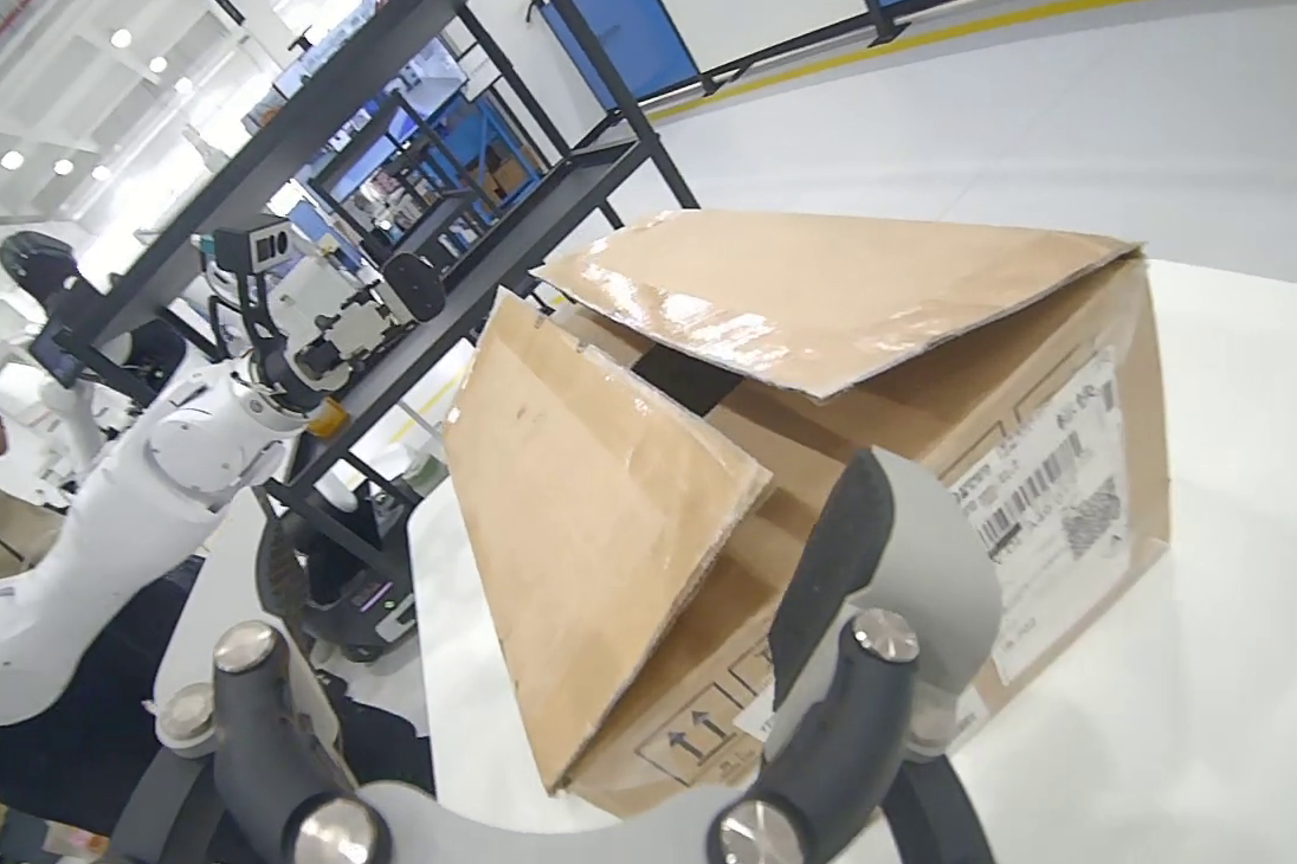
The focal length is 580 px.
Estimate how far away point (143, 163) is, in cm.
440.7
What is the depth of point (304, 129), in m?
0.743
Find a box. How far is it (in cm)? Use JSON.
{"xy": [637, 561], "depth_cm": 18.0}
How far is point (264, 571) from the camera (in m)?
0.096
